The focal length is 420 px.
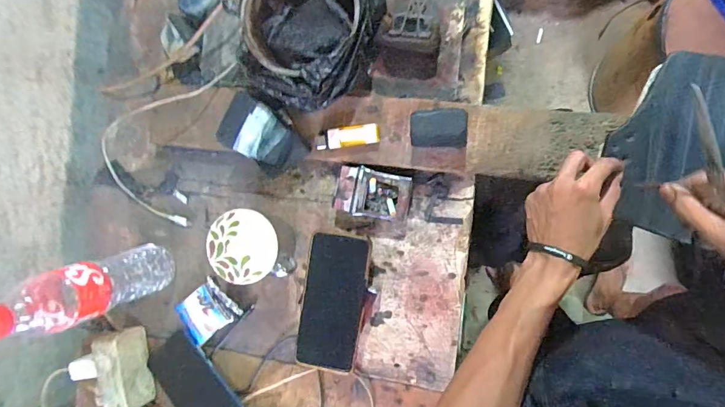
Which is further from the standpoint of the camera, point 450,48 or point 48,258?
point 48,258

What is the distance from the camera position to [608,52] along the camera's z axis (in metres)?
1.210

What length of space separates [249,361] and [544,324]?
1.292ft

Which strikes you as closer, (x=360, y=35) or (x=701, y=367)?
(x=701, y=367)

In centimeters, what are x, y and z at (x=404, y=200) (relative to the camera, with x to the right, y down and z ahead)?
(5.5, -0.4, 52.2)

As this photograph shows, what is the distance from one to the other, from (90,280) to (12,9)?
426mm

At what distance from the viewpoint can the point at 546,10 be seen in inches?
48.90

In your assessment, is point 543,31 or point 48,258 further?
point 543,31

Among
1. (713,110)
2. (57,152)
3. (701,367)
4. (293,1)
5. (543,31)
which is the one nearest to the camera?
(701,367)

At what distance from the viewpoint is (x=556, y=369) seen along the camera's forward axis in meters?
0.427

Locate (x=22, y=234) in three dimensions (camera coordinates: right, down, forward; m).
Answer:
(-0.478, 0.043, 0.655)

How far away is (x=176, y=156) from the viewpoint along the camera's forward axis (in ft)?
2.041

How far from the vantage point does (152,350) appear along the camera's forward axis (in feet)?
2.043

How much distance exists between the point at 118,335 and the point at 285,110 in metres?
0.375

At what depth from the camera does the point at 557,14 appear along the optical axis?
4.067ft

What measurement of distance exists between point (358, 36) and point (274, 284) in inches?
13.21

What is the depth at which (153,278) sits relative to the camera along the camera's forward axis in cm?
60.3

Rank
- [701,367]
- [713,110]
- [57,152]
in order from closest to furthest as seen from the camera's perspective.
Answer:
1. [701,367]
2. [713,110]
3. [57,152]

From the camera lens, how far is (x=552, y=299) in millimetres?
404

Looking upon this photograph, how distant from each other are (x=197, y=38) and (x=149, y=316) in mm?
392

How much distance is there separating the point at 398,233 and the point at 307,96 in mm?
203

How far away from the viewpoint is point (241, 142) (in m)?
0.554

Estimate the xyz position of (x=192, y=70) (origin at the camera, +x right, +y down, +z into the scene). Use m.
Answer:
(-0.234, -0.187, 0.615)
